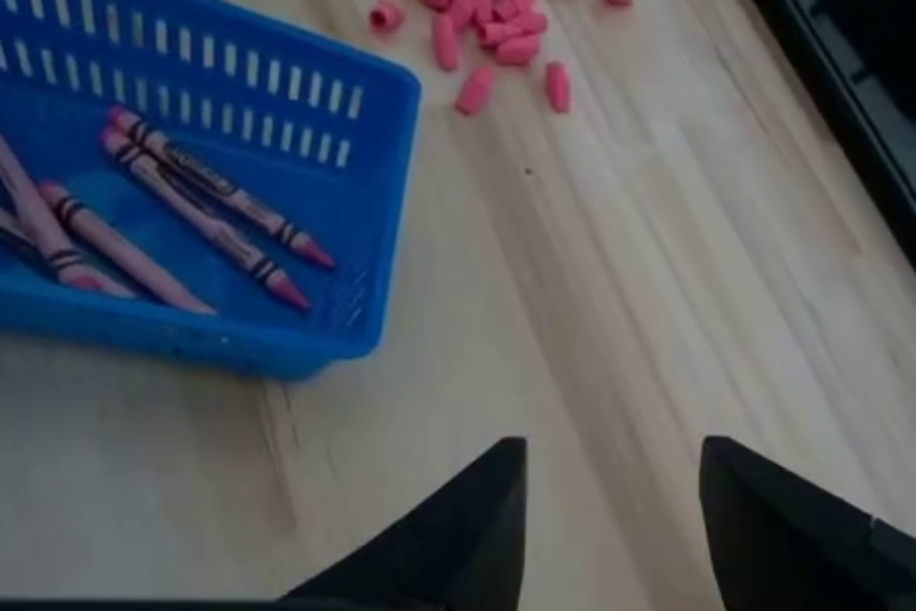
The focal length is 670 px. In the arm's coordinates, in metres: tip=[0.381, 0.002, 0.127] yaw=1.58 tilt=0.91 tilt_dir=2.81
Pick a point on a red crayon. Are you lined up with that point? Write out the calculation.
Red crayon: pixel (78, 218)
Going straight down, the gripper lands at: (427, 575)
Gap right in the image ≈ -0.127 m
Gap up in the image ≈ 0.099 m
Image right, in the arm's axes = (cos(yaw), sin(yaw)) = (cos(1.58), sin(1.58)) = (-0.009, 1.000)
Image up, in the arm's axes = (-sin(yaw), cos(yaw)) = (-1.000, -0.009)
Move = gap right × image right + gap up × image up = -0.127 × (-0.009, 1.000) + 0.099 × (-1.000, -0.009) = (-0.098, -0.128) m
Target = tip + move = (0.381, 0.002) + (-0.098, -0.128) = (0.283, -0.126) m
Length of the move = √((-0.098)² + (-0.128)²) = 0.161 m
Lined up (within 0.02 m)? 0.161 ≥ 0.02, so no
